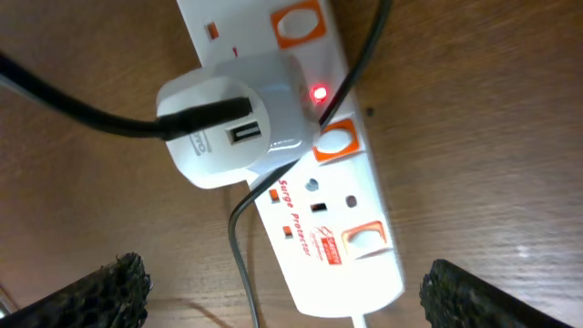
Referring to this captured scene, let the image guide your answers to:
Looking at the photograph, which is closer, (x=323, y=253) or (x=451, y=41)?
(x=451, y=41)

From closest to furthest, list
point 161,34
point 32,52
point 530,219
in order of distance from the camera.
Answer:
point 530,219 → point 161,34 → point 32,52

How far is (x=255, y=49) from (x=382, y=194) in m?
0.102

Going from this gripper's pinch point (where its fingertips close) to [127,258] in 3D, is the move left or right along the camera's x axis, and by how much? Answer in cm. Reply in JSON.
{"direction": "left", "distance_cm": 4.8}

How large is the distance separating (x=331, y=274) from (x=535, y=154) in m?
0.116

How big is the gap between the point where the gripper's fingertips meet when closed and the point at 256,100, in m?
0.060

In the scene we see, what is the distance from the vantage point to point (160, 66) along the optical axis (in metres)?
0.185

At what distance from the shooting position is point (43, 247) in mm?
294

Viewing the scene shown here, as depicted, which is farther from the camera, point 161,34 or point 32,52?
point 32,52

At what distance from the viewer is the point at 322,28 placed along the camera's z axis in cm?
12.7

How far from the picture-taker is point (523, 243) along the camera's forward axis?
151 mm

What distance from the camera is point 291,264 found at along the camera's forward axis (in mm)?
170

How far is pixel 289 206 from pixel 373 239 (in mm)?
46

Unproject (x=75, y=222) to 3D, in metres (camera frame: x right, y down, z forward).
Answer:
(-0.193, 0.054, 0.264)

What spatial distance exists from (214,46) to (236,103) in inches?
2.20

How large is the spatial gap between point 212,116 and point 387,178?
0.355ft

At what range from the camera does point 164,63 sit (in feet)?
0.603

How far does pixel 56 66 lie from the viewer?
0.696 ft

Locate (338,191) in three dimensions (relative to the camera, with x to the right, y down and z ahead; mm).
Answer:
(24, 14, 146)

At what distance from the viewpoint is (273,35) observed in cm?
12.9

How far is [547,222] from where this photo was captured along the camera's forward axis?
14.5 centimetres

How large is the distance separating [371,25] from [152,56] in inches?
5.22

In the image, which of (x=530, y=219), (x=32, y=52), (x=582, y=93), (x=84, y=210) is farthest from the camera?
(x=84, y=210)

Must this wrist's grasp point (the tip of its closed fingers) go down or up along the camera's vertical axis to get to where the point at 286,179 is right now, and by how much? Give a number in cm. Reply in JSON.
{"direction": "up", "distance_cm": 2.6}

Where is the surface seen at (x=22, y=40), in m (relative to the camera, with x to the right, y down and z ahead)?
(-0.195, -0.090, 0.215)

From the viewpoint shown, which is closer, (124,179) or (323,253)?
(323,253)

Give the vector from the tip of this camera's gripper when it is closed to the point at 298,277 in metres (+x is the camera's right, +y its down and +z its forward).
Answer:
(0.006, 0.031, 0.076)
